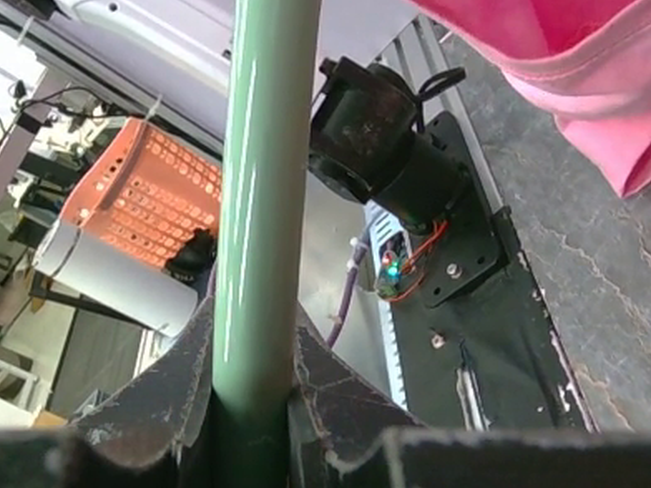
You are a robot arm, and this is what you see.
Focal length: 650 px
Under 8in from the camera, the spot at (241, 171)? Yep.
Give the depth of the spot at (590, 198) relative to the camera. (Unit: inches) Approx. 16.8in.
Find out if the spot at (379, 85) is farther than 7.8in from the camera Yep.
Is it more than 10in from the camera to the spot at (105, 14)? Yep.
